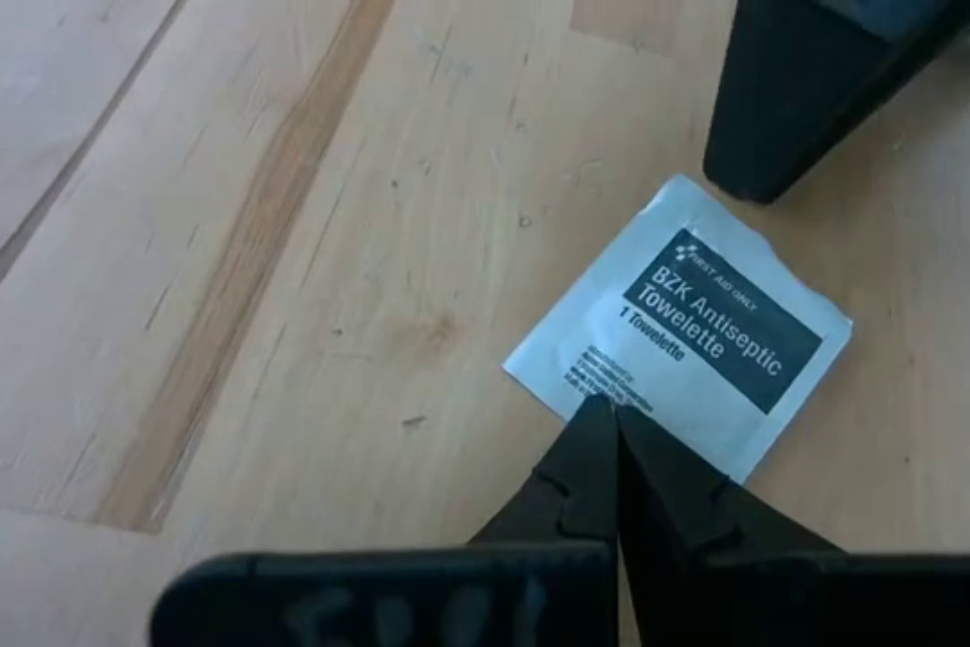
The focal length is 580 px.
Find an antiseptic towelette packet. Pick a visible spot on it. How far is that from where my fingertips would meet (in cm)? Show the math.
Where the fingertips would meet: at (619, 430), depth ≈ 11.0 cm
Antiseptic towelette packet: at (685, 342), depth ≈ 11.2 cm
Ahead = object depth − fingertip depth = 11.2 − 11.0 = 0.2 cm
Right of the fingertips ≈ 1.3 cm
Down from the fingertips ≈ -1.6 cm
Straight-line distance = √(ahead² + right² + down²) = √(0.2² + 1.3² + (-1.6)²) = 2.1 cm
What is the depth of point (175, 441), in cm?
9.5
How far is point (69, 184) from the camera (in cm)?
10.8
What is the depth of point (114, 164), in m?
0.11
